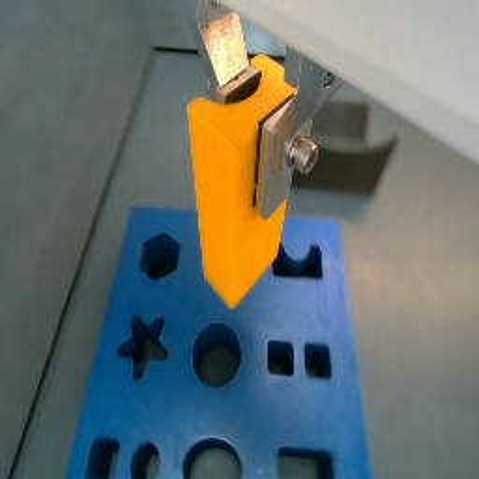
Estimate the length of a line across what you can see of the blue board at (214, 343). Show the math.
Real span ≈ 22.7 cm
Edge pixels: (100, 343), (352, 343)
Span in pixels = 352 - 100 = 252 px
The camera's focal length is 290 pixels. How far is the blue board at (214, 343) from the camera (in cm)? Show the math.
Depth = focal length * real span / span in pixels = 290 * 22.7 / 252 = 26.1 cm
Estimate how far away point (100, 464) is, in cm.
23.8
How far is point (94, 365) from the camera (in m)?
0.253
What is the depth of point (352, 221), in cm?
38.1
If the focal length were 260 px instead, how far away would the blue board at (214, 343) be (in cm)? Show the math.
Depth = focal length * real span / span in pixels = 260 * 22.7 / 252 = 23.4 cm
